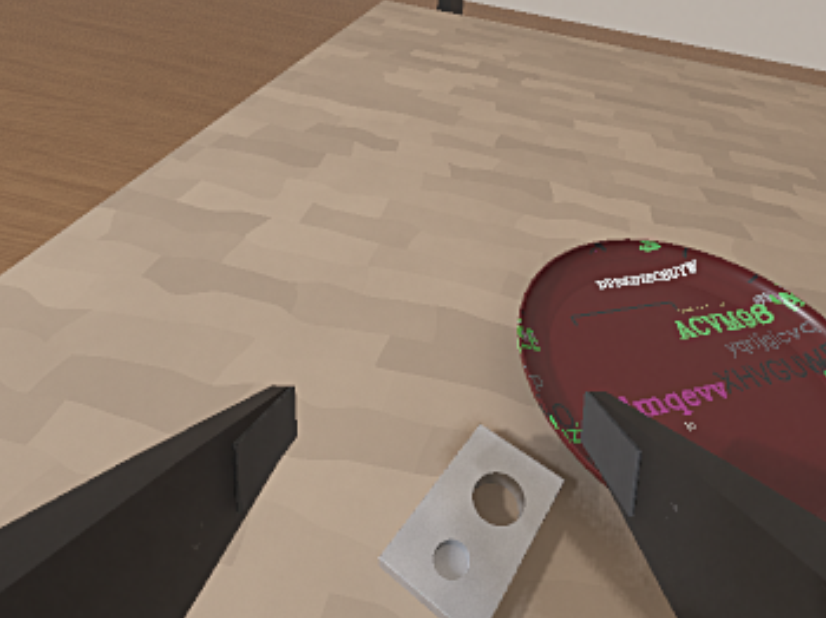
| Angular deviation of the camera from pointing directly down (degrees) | 44 |
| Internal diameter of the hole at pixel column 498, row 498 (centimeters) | 2 |
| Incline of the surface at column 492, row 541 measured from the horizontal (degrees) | 0 |
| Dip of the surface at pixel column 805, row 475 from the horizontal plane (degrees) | 0 |
